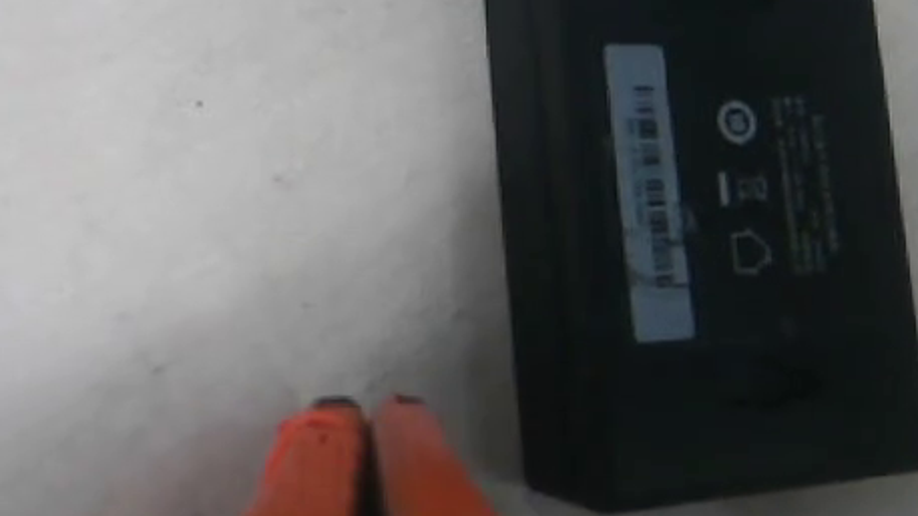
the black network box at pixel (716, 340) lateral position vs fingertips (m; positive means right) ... +0.045
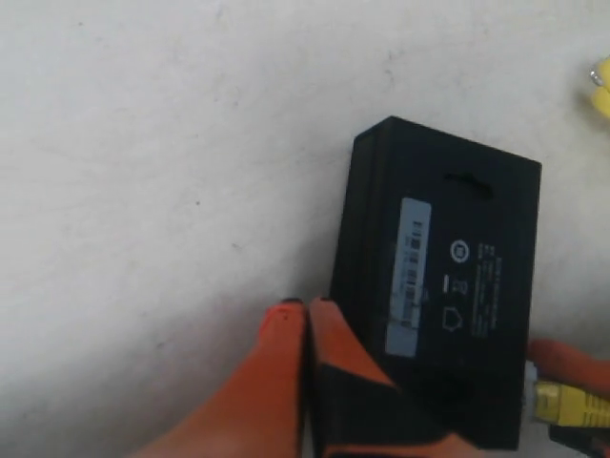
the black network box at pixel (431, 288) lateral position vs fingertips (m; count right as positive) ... +0.032
